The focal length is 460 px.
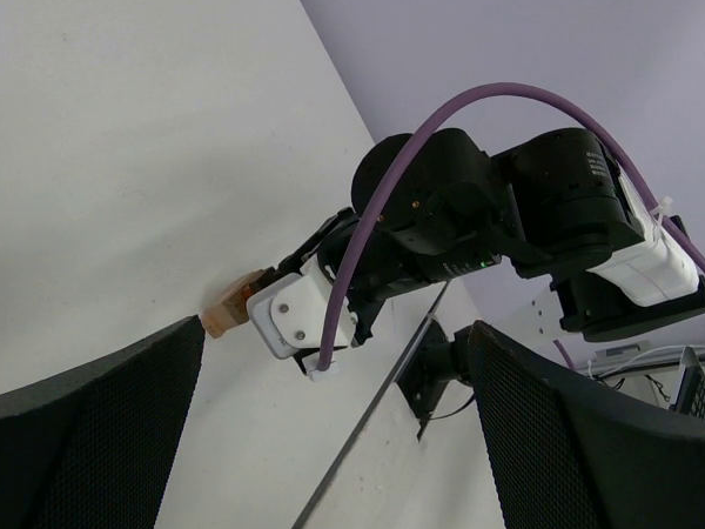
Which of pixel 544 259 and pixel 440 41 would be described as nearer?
pixel 544 259

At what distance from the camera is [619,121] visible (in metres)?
0.76

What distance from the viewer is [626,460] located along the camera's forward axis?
0.203ft

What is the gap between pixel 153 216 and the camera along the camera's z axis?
47.6 cm

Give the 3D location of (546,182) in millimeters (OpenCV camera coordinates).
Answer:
(120, -50, 284)

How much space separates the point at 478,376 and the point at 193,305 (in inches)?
15.82

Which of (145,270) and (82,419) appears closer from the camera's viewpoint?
(82,419)

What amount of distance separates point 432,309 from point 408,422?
246mm

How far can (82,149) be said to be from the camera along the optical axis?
438 mm

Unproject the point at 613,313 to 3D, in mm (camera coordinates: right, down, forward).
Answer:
(259, 48, 453)

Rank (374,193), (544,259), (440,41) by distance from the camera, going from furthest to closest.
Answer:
1. (440,41)
2. (544,259)
3. (374,193)

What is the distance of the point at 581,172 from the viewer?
277mm

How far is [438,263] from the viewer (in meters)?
0.31

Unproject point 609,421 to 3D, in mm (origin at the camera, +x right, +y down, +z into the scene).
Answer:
(39, 24, 70)

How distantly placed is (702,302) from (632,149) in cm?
46.8

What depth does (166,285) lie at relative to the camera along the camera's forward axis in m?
0.46

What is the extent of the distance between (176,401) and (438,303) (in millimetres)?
815

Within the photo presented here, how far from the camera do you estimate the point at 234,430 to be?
47.0 centimetres

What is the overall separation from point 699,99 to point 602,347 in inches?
18.12

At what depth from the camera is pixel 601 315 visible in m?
0.46

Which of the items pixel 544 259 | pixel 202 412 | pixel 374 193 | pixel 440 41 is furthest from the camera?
pixel 440 41

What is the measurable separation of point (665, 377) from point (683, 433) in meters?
0.90

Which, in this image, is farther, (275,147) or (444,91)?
(444,91)
